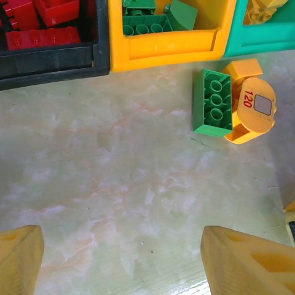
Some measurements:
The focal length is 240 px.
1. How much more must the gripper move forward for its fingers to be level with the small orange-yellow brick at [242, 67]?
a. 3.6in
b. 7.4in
b. 7.4in
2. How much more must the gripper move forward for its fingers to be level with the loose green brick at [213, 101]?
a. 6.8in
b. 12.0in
a. 6.8in
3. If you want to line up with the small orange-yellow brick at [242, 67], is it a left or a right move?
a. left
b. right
b. right
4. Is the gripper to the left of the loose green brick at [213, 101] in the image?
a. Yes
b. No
a. Yes
